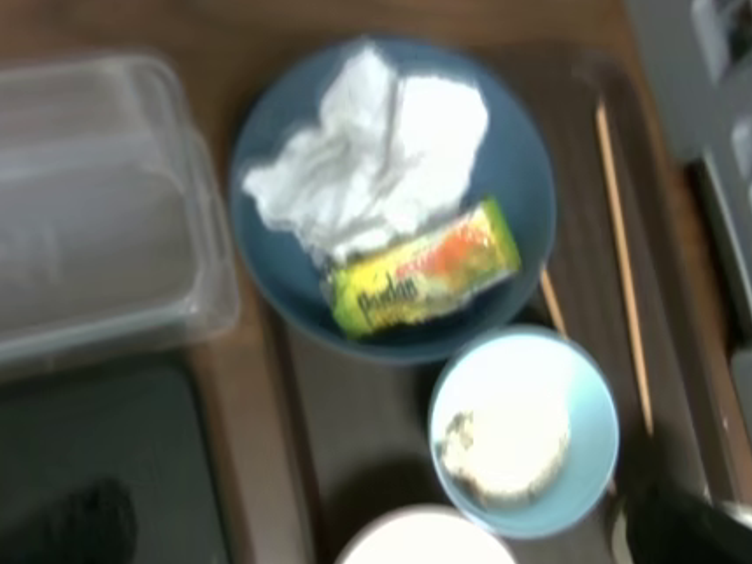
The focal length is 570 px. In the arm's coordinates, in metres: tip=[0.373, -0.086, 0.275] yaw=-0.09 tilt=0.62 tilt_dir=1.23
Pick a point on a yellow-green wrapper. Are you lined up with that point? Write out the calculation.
Yellow-green wrapper: pixel (412, 284)
Where the gripper would land if lowered straight down: (301, 417)
Gap right in the picture ≈ 0.069 m
Gap up in the picture ≈ 0.087 m
Picture right, in the arm's axes = (cos(yaw), sin(yaw)) = (cos(-0.09), sin(-0.09)) = (0.996, -0.090)
Picture up, in the arm's axes = (-sin(yaw), cos(yaw)) = (0.090, 0.996)
Move = gap right * picture right + gap up * picture up = 0.069 * (0.996, -0.090) + 0.087 * (0.090, 0.996) = (0.077, 0.080) m
Goal = tip + move = (0.373, -0.086) + (0.077, 0.080) = (0.450, -0.006) m
Length of the move = sqrt(0.077^2 + 0.080^2) = 0.111 m
Lined up (within 0.02 m)? 0.111 >= 0.02, so no
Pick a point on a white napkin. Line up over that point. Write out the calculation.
White napkin: pixel (365, 179)
Where the gripper would land if lowered straight down: (301, 417)
Gap right in the picture ≈ 0.036 m
Gap up in the picture ≈ 0.155 m
Picture right, in the arm's axes = (cos(yaw), sin(yaw)) = (cos(-0.09), sin(-0.09)) = (0.996, -0.090)
Picture up, in the arm's axes = (-sin(yaw), cos(yaw)) = (0.090, 0.996)
Move = gap right * picture right + gap up * picture up = 0.036 * (0.996, -0.090) + 0.155 * (0.090, 0.996) = (0.050, 0.151) m
Goal = tip + move = (0.373, -0.086) + (0.050, 0.151) = (0.423, 0.065) m
Length of the move = sqrt(0.050^2 + 0.151^2) = 0.159 m
Lined up to begin with (within 0.02 m)? 0.159 >= 0.02, so no
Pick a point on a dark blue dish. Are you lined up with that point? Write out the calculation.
Dark blue dish: pixel (512, 176)
Where the gripper would land if lowered straight down: (301, 417)
Gap right in the picture ≈ 0.133 m
Gap up in the picture ≈ 0.160 m
Picture right, in the arm's axes = (cos(yaw), sin(yaw)) = (cos(-0.09), sin(-0.09)) = (0.996, -0.090)
Picture up, in the arm's axes = (-sin(yaw), cos(yaw)) = (0.090, 0.996)
Move = gap right * picture right + gap up * picture up = 0.133 * (0.996, -0.090) + 0.160 * (0.090, 0.996) = (0.147, 0.147) m
Goal = tip + move = (0.373, -0.086) + (0.147, 0.147) = (0.520, 0.061) m
Length of the move = sqrt(0.147^2 + 0.147^2) = 0.208 m
Lined up (within 0.02 m)? 0.208 >= 0.02, so no
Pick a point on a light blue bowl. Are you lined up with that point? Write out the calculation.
Light blue bowl: pixel (521, 366)
Where the gripper would land if lowered straight down: (301, 417)
Gap right in the picture ≈ 0.141 m
Gap up in the picture ≈ 0.034 m
Picture right, in the arm's axes = (cos(yaw), sin(yaw)) = (cos(-0.09), sin(-0.09)) = (0.996, -0.090)
Picture up, in the arm's axes = (-sin(yaw), cos(yaw)) = (0.090, 0.996)
Move = gap right * picture right + gap up * picture up = 0.141 * (0.996, -0.090) + 0.034 * (0.090, 0.996) = (0.143, 0.021) m
Goal = tip + move = (0.373, -0.086) + (0.143, 0.021) = (0.516, -0.065) m
Length of the move = sqrt(0.143^2 + 0.021^2) = 0.145 m
Lined up (within 0.02 m)? 0.145 >= 0.02, so no
